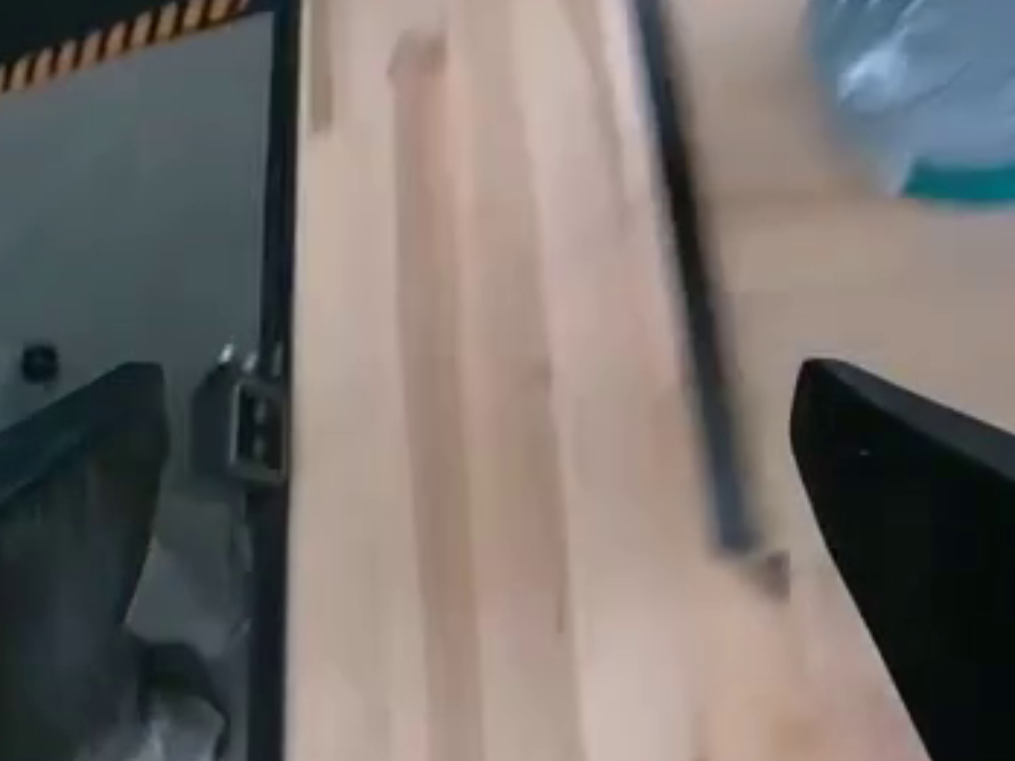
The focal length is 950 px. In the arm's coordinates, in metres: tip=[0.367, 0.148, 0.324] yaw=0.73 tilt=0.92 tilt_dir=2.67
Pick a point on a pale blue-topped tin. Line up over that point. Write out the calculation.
Pale blue-topped tin: at (987, 39)
Going straight down, the gripper lands at: (800, 645)
Offset right in the image ≈ 0.090 m
Offset up in the image ≈ 0.135 m
Image right, in the arm's axes = (cos(yaw), sin(yaw)) = (cos(0.73), sin(0.73)) = (0.745, 0.667)
Image up, in the arm's axes = (-sin(yaw), cos(yaw)) = (-0.667, 0.745)
Move = offset right × image right + offset up × image up = 0.090 × (0.745, 0.667) + 0.135 × (-0.667, 0.745) = (-0.023, 0.161) m
Goal = tip + move = (0.367, 0.148) + (-0.023, 0.161) = (0.344, 0.309) m
Length of the move = √((-0.023)² + 0.161²) = 0.163 m
Lined up already (within 0.02 m)? 0.163 ≥ 0.02, so no
